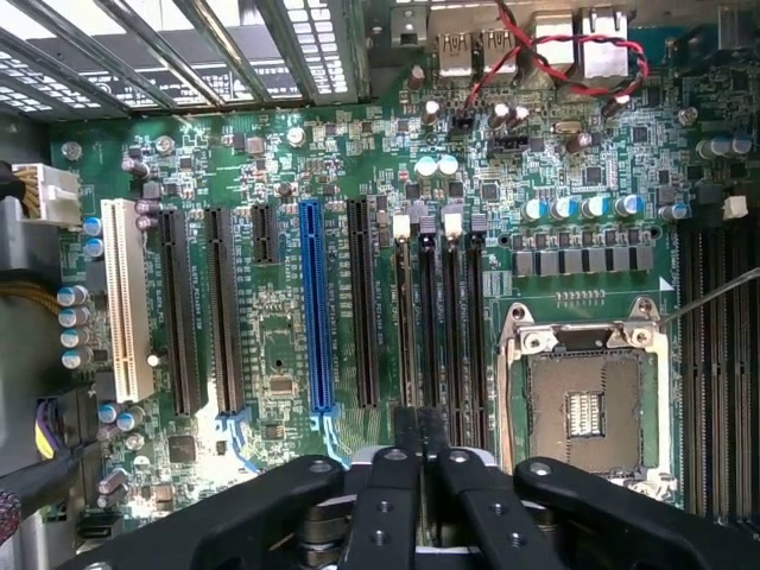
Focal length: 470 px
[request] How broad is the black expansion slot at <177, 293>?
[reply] Close to 1.2 centimeters.
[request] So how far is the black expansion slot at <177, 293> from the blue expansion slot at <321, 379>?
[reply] approx 7.3 centimeters
